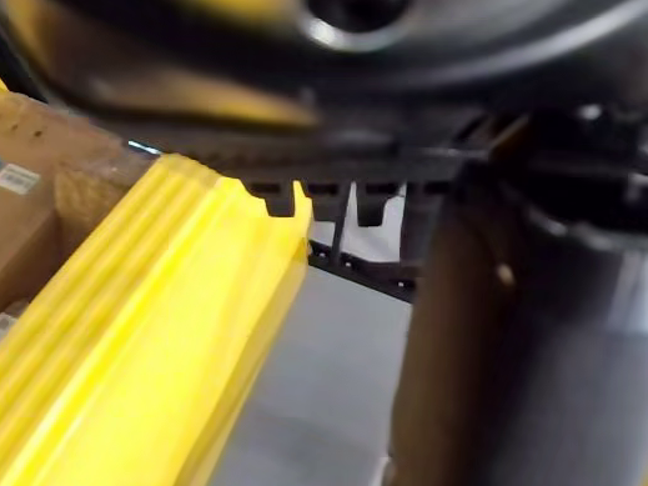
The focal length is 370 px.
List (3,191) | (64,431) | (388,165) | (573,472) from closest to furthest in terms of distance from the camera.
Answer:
(573,472) → (388,165) → (64,431) → (3,191)

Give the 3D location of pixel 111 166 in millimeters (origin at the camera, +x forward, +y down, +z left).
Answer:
(440, -85, 239)

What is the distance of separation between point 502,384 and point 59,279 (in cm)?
23.0

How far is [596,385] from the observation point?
0.033 metres

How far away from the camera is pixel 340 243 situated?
73.4 cm

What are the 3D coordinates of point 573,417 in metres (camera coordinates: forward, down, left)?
(0.034, 0.017, -0.024)

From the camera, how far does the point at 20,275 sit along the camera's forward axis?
41.4 cm

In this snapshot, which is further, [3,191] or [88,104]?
[3,191]

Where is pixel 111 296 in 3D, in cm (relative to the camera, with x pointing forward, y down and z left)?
(20.2, 2.9, 11.1)

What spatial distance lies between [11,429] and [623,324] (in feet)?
0.756

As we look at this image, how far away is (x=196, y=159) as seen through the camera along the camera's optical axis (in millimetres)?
63

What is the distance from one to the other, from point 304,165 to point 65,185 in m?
0.453

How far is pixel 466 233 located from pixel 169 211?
0.214 m

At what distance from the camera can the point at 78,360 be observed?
0.187 metres

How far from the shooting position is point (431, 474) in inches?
1.80

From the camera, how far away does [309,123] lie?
50 mm

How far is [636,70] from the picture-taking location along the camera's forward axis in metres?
0.042

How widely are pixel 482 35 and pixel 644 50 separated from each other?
0.064 ft

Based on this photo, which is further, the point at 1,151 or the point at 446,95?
the point at 1,151

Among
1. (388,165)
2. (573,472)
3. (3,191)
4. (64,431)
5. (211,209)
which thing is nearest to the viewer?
(573,472)

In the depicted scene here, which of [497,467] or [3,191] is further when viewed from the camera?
[3,191]

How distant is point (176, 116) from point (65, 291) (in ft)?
0.635

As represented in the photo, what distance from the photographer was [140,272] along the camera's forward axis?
211 millimetres
